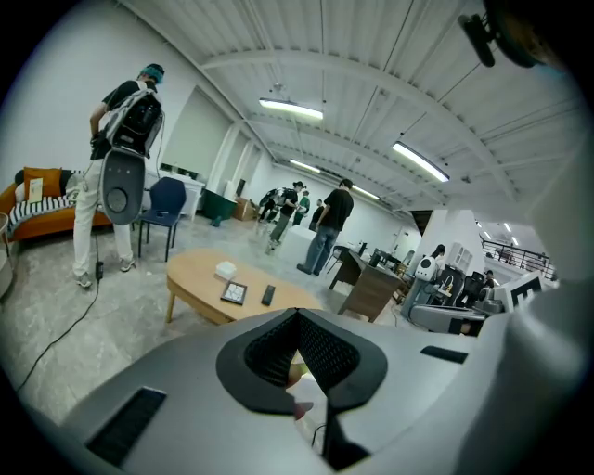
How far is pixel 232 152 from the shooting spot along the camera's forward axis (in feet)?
11.728

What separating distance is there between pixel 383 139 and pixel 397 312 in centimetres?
334.7

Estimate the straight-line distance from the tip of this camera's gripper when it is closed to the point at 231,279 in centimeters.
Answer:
78.7

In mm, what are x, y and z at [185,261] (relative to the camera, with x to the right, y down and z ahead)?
(-670, 137, 718)

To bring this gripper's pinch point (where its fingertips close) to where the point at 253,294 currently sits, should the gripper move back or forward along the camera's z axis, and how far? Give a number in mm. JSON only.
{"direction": "forward", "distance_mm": 623}

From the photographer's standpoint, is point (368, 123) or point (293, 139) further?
point (293, 139)

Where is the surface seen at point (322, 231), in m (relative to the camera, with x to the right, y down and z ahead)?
(0.449, -0.119, 2.292)

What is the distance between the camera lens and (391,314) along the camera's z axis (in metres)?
2.030

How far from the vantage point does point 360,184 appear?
436.5 centimetres

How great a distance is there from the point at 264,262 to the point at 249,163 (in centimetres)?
408.7

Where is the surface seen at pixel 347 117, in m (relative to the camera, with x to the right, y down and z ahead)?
(0.944, -2.201, 1.976)

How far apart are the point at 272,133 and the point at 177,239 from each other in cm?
401.9

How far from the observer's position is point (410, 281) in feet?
9.523

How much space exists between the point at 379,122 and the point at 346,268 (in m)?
2.502

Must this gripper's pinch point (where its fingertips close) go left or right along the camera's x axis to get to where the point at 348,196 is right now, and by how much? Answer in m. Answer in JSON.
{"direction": "right", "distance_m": 0.872}

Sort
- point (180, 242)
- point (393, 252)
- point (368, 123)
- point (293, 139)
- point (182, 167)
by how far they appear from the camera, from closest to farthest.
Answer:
point (180, 242) → point (368, 123) → point (182, 167) → point (293, 139) → point (393, 252)

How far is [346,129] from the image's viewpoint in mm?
2346

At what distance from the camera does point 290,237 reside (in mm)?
2525

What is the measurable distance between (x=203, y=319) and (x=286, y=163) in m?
5.600

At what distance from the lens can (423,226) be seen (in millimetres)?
3881

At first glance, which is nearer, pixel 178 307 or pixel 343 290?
pixel 178 307

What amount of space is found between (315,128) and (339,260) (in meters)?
3.059

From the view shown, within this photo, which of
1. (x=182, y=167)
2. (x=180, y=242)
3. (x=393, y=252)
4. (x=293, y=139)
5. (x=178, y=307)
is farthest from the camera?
(x=393, y=252)

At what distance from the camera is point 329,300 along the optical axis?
1.852 meters

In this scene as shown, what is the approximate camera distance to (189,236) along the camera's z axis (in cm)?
189.7

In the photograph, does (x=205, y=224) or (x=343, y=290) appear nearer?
(x=343, y=290)

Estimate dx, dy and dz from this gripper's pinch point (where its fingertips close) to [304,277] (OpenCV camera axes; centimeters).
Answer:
(14.9, 59.6, 215.3)
